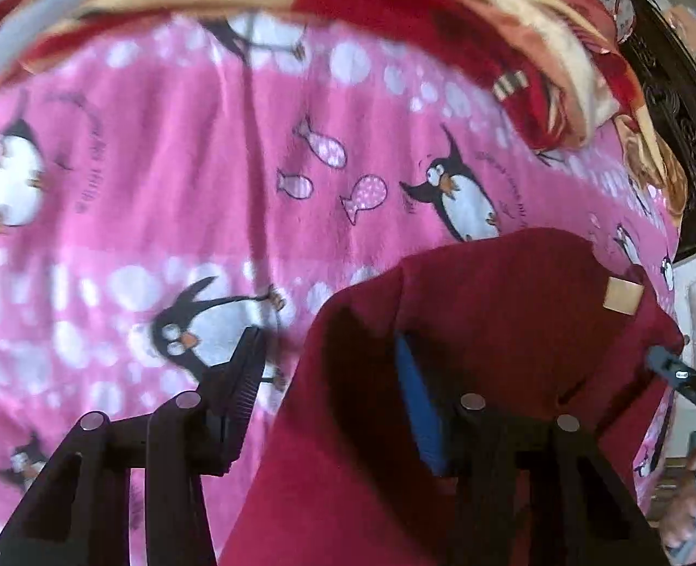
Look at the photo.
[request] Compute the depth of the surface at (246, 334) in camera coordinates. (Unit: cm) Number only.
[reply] 9.9
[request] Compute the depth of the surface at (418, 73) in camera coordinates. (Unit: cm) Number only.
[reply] 12.5
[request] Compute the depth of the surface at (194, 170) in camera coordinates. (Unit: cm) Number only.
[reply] 9.3
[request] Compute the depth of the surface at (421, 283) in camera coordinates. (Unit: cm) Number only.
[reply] 11.0
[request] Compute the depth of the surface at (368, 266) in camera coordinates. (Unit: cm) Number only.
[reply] 11.5
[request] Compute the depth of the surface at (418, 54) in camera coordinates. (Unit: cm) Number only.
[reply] 12.6
